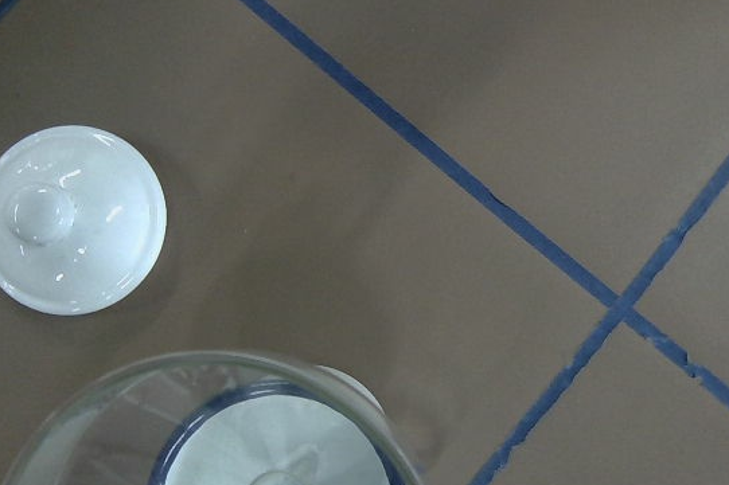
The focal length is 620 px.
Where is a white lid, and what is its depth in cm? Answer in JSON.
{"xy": [71, 208], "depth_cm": 34.6}
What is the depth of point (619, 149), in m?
0.373
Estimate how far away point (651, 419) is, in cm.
36.2
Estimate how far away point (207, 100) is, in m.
0.377
